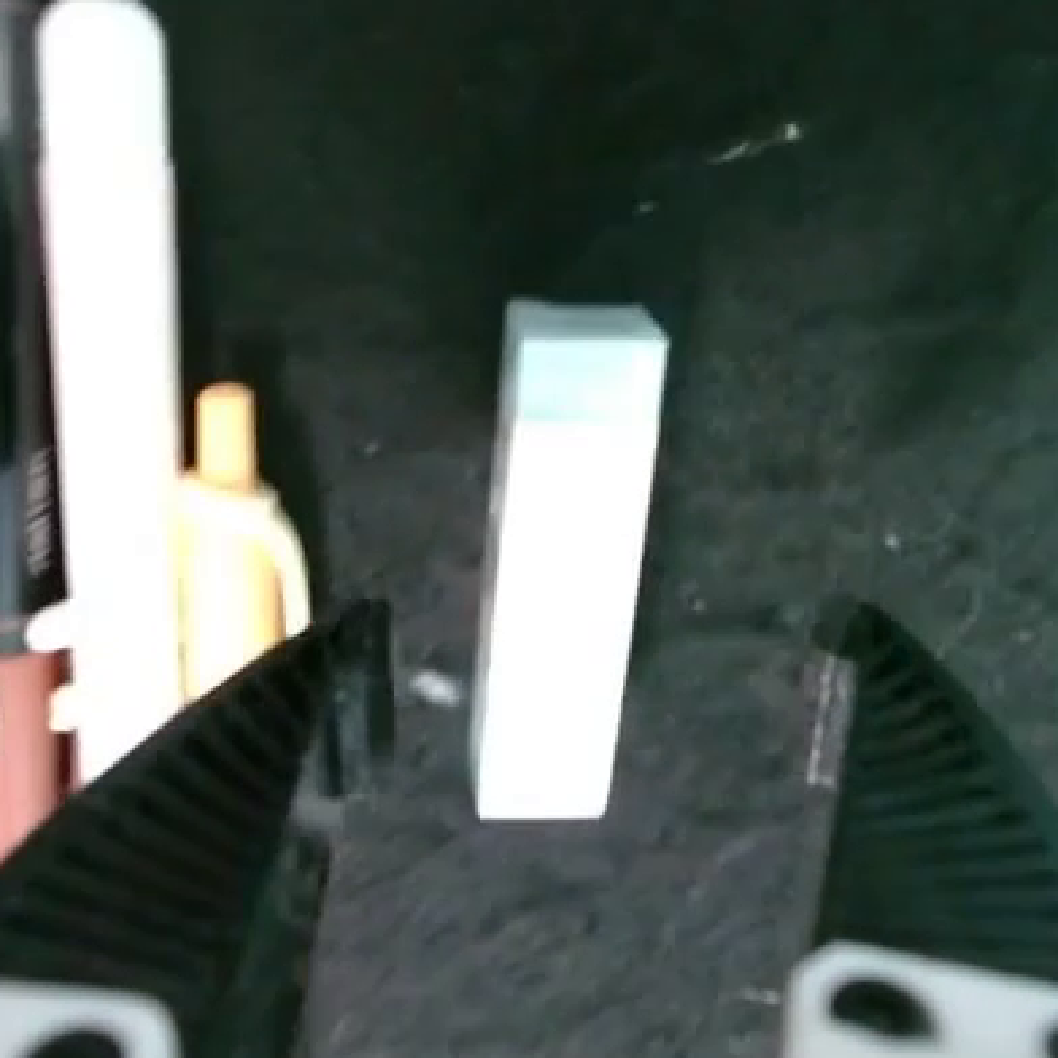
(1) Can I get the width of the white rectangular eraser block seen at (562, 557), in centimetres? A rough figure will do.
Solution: Roughly 2 centimetres.
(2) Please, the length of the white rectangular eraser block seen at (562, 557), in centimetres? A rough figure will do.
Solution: It's about 7 centimetres long.
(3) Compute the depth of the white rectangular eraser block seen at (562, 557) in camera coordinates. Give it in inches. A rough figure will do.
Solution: 6 inches from the camera.
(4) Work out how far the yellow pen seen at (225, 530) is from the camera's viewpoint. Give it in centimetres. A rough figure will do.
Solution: Approximately 15 centimetres.
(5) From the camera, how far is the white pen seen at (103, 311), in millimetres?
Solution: The camera is 134 millimetres from the white pen seen at (103, 311).
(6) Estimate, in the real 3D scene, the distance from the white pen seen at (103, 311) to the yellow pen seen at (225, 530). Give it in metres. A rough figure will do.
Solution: They're about 0.03 metres apart.
